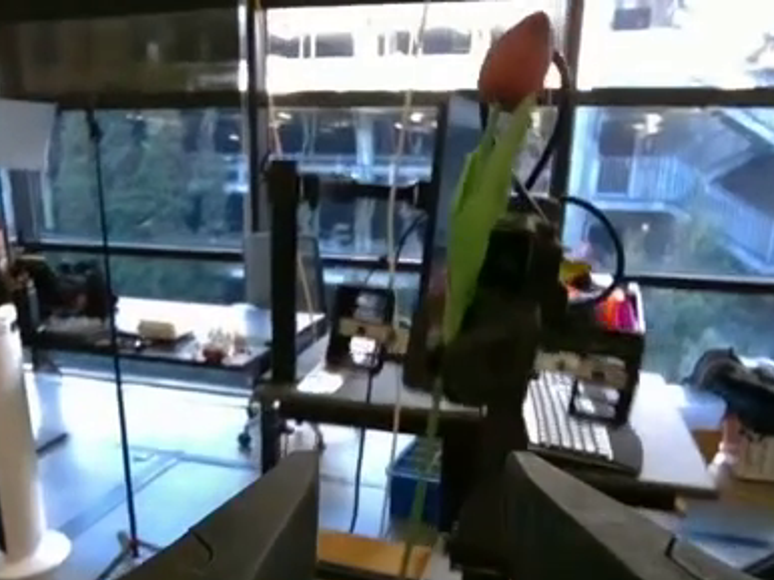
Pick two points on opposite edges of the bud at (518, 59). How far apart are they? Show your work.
Actual span ≈ 2.8 cm
Edge pixels: (489, 49), (548, 69)
Span in the image = sqrt((548 - 489)^2 + (69 - 49)^2) = 62 px
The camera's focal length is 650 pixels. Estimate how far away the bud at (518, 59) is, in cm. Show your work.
Distance from the camera = focal length * actual span / span in the image = 650 * 2.8 / 62 = 29.4 cm
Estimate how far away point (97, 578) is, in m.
2.426
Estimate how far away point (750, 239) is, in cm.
329.7
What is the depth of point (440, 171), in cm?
100.3
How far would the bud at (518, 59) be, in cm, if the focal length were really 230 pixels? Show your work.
Distance from the camera = focal length * actual span / span in the image = 230 * 2.8 / 62 = 10.4 cm
